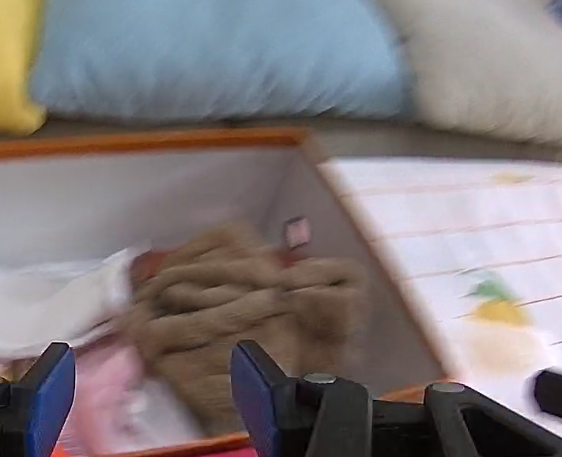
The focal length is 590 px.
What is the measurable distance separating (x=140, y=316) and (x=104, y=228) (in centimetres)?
12.1

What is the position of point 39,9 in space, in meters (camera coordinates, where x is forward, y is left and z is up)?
(0.542, 0.241, 0.228)

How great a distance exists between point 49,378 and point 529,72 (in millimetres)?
708

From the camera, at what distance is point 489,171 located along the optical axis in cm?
64.5

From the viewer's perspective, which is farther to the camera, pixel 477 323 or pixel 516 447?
pixel 477 323

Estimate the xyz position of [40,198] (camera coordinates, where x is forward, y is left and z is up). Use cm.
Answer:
(36.3, 15.6, 1.9)

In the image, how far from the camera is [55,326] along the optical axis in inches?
11.96

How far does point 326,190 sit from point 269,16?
0.286 metres

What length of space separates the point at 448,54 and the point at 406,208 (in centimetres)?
21.2

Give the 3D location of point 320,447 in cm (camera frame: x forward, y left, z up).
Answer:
(8.3, -0.7, -3.2)

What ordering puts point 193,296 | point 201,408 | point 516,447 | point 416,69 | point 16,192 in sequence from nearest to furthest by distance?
point 516,447, point 201,408, point 193,296, point 16,192, point 416,69

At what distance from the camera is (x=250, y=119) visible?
2.082ft

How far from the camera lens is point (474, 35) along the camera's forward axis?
2.227 feet

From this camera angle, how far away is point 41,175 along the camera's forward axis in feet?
1.155

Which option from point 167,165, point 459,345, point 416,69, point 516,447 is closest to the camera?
point 516,447

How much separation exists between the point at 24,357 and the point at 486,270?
0.410m

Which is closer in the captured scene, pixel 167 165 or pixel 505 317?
pixel 167 165

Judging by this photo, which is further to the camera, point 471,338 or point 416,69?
point 416,69

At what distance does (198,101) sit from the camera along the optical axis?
1.820 feet

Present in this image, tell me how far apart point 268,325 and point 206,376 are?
0.041 meters

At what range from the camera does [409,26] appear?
0.676 meters

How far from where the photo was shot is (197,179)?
0.405 m

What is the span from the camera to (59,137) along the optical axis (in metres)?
0.523
